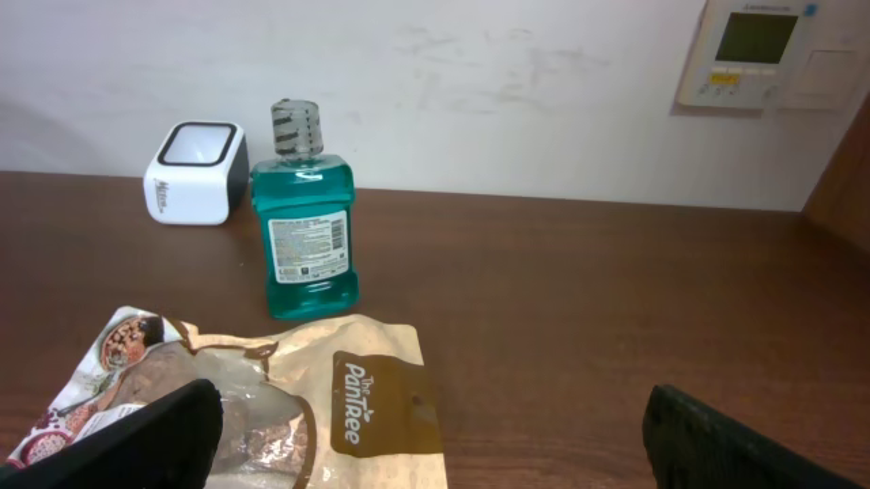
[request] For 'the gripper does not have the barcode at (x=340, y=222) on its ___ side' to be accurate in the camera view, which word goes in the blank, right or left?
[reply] Right
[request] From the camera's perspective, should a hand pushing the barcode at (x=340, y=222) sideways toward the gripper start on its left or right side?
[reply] Left
